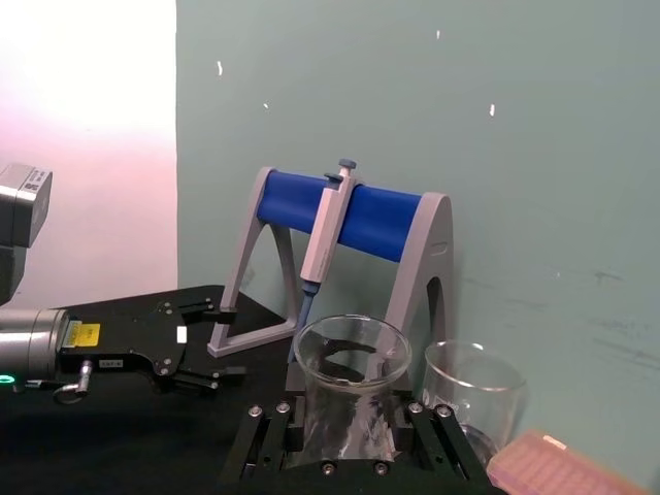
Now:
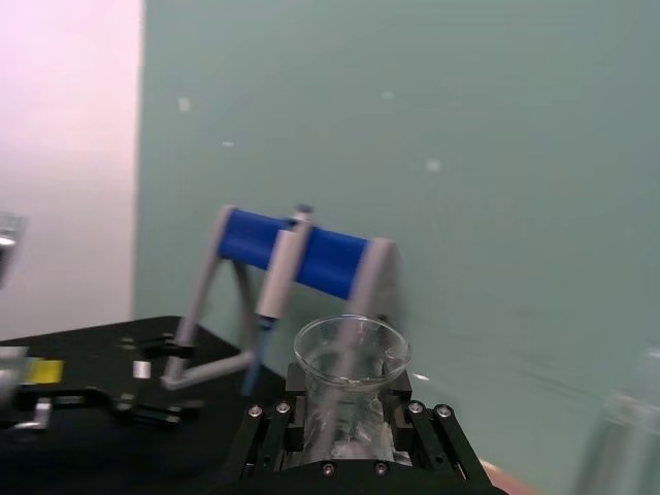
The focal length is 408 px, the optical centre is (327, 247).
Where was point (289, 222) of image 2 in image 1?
[333, 179]
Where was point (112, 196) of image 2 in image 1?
[153, 166]
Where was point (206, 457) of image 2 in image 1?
hidden
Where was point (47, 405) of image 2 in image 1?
[89, 368]
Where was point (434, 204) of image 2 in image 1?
[493, 155]
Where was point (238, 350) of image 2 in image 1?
[281, 317]
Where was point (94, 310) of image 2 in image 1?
[141, 280]
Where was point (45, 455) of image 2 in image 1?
[97, 416]
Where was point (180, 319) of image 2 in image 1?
[222, 288]
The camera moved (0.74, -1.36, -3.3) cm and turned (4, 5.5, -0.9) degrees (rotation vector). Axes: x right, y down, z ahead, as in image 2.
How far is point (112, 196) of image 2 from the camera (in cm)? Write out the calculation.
In image 1: (153, 166)
Lens distortion: small
Corrected for the turn = (153, 166) rotated by (-4, -5.5, 0.9) degrees = (108, 189)
Shift in y = 189 - 196 = -7 px, too small to triangulate
Estimated depth: about 101.1 cm
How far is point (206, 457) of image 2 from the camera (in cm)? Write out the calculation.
In image 1: hidden, so can't triangulate
Estimated depth: about 45.8 cm
